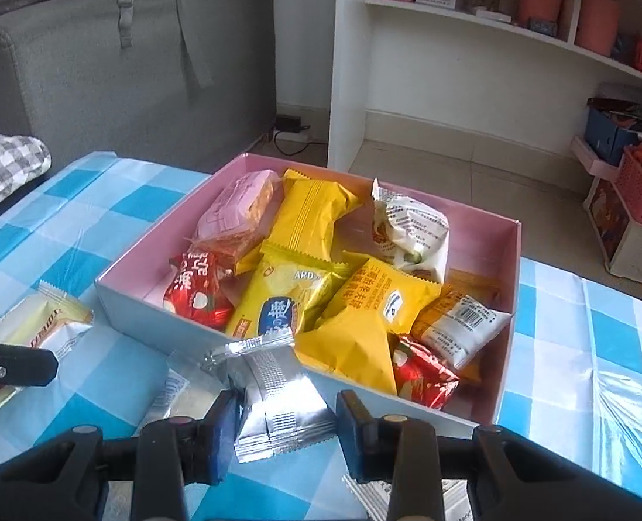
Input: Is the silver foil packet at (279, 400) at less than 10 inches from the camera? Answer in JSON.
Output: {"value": true}
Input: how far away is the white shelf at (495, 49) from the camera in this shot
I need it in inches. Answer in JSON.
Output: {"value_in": 39.6}
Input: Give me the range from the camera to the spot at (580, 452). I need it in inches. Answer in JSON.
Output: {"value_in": 8.6}
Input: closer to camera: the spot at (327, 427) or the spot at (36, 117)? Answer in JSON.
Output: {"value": "spot at (327, 427)"}
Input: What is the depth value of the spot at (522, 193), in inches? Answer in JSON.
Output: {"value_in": 43.7}
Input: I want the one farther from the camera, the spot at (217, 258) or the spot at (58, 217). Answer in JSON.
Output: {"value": "spot at (58, 217)"}
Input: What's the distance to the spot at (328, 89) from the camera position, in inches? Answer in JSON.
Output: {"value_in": 45.9}
